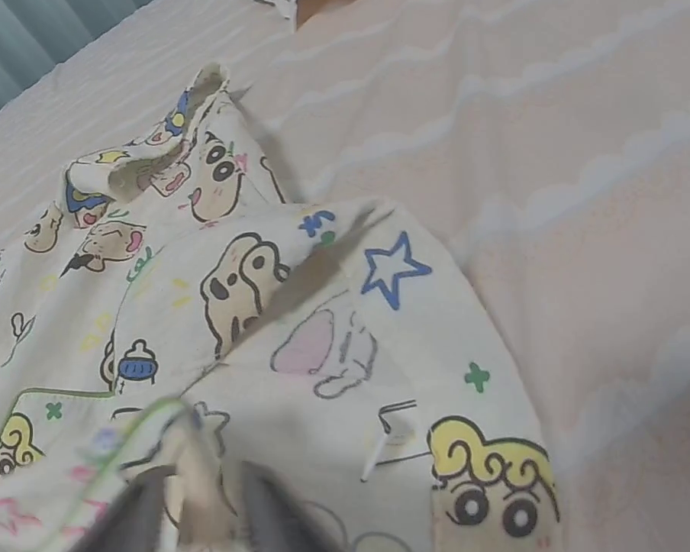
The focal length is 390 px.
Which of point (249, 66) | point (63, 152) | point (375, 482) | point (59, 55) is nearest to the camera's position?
point (375, 482)

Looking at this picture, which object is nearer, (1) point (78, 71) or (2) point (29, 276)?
(2) point (29, 276)

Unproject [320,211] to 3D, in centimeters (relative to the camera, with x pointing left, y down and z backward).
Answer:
(0.8, -2.2, -13.5)

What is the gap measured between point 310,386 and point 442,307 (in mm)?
49

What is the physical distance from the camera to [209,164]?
17.9 centimetres

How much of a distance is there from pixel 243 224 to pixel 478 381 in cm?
9.7

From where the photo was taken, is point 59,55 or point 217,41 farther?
point 59,55

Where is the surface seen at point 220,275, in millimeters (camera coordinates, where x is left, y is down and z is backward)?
(46, 0, -143)

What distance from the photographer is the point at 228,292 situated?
13.8 cm

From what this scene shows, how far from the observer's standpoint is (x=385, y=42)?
273 millimetres

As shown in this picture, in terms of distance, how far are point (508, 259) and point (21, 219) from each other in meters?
0.393

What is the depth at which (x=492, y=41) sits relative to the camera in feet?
0.775

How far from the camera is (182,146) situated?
0.252 meters

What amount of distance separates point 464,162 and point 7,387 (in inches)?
9.77

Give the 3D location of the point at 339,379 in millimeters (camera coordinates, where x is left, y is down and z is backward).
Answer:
(1, 33, -129)

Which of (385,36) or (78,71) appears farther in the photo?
(78,71)

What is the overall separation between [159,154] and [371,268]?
18.6cm

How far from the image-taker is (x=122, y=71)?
1.581 ft

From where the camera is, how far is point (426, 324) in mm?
120

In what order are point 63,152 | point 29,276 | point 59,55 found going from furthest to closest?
1. point 59,55
2. point 63,152
3. point 29,276

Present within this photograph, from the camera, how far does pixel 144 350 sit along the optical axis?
0.481ft

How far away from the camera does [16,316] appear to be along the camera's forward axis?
0.191m

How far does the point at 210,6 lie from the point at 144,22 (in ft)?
0.979
